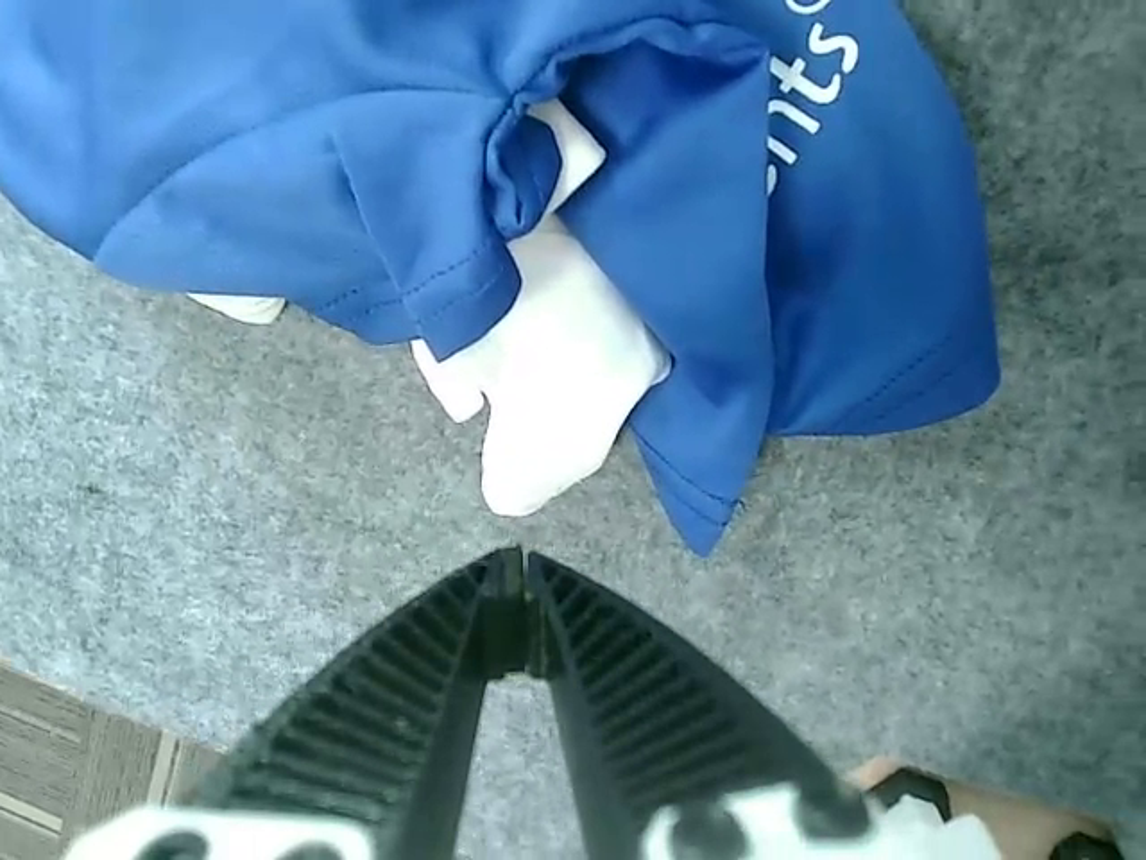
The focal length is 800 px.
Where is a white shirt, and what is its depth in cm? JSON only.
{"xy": [547, 386], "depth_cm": 20.6}
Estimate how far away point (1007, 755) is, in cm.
24.1
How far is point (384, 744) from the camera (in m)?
0.088
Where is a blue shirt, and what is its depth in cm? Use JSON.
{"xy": [359, 162], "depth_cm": 15.1}
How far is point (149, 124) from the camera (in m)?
0.165
